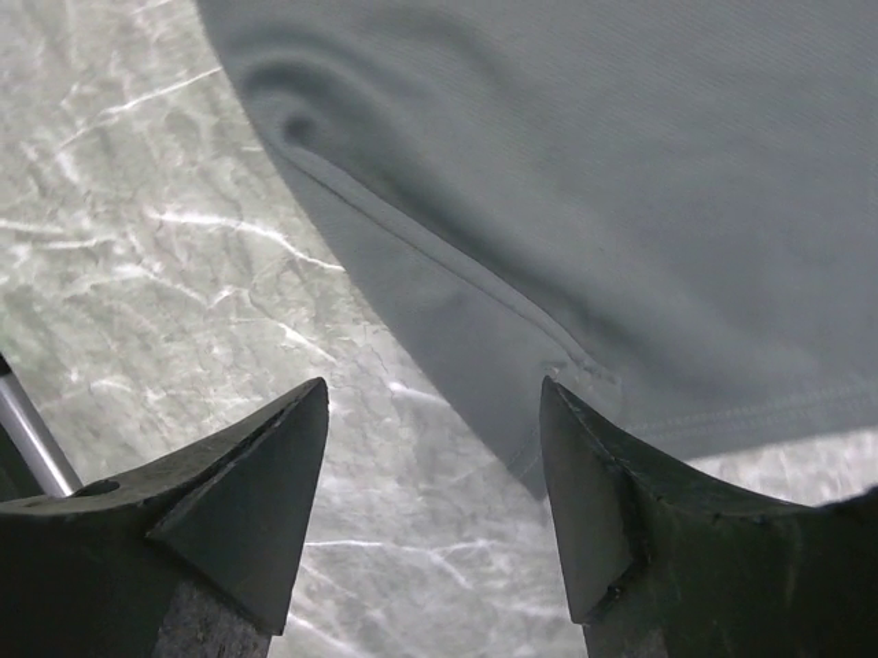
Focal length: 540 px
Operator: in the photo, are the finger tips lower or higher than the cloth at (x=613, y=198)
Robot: Lower.
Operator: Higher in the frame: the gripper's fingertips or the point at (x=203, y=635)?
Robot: The gripper's fingertips.
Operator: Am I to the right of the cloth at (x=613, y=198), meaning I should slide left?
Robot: No.
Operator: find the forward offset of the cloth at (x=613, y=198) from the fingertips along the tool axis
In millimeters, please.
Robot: About 70 millimeters.
